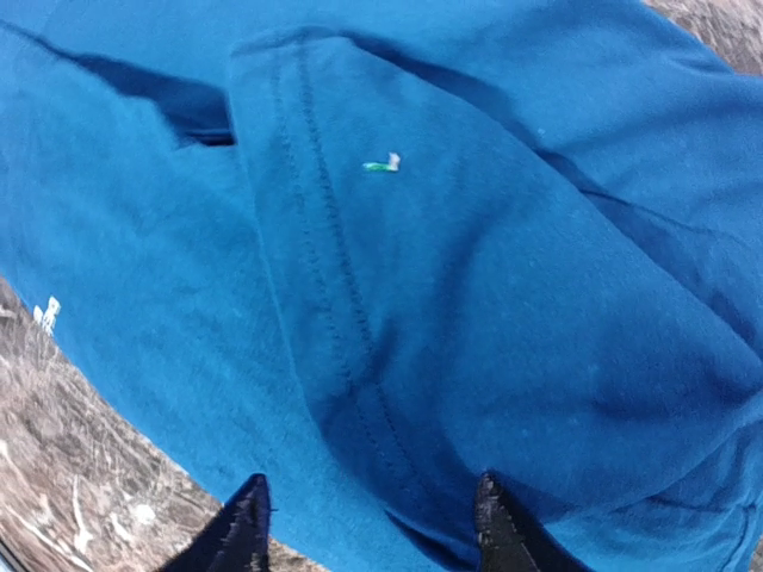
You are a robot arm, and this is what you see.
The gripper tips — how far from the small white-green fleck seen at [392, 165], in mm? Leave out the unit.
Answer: 83
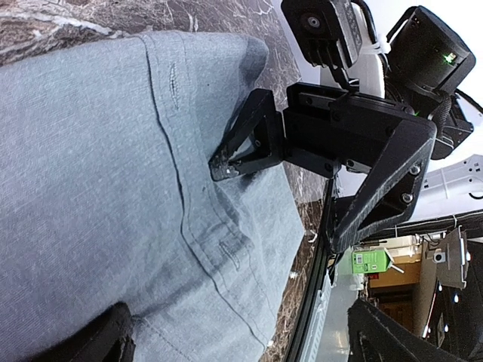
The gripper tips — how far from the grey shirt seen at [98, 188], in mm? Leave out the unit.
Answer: 72
